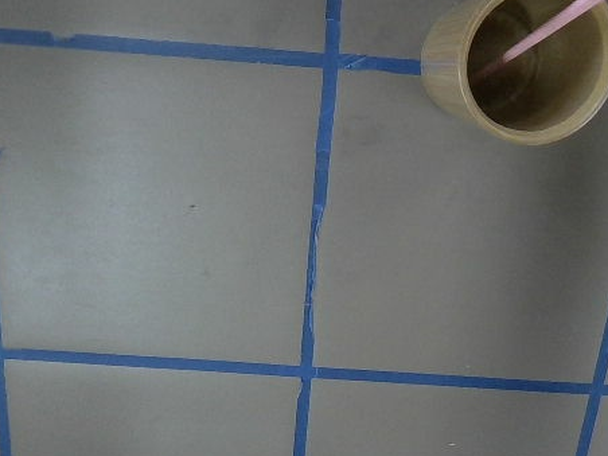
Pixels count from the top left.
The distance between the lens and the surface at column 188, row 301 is 19.1 inches.
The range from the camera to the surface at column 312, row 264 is 18.7 inches.
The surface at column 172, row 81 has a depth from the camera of 17.5 inches.
